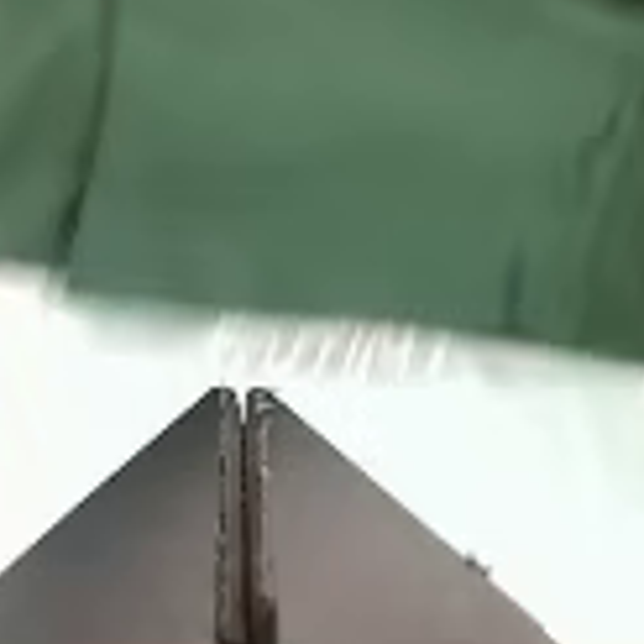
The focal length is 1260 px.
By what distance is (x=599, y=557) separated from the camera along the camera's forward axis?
458 mm

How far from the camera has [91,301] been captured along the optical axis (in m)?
0.354

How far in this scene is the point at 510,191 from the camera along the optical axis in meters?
0.421

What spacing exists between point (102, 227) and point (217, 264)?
0.124 ft

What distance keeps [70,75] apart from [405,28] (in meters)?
0.113

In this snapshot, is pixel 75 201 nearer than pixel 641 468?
Yes

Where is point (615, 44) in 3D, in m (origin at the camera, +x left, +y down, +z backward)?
(-0.102, -0.096, -0.437)

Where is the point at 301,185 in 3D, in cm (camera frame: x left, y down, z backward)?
(0.6, -4.2, -38.4)

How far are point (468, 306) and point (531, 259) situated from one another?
0.029m

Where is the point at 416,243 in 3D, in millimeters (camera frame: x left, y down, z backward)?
(-30, -25, -406)

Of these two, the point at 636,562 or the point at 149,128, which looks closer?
the point at 149,128

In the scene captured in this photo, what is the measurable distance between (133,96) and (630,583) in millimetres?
255

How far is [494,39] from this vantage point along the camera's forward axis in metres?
0.414

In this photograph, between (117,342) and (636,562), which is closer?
(117,342)

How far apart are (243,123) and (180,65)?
26 millimetres

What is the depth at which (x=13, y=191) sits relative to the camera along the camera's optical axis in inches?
13.37

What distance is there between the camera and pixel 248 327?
38.0cm

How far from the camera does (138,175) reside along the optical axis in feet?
1.173

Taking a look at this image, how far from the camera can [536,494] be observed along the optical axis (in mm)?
442

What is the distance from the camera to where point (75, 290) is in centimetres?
35.2
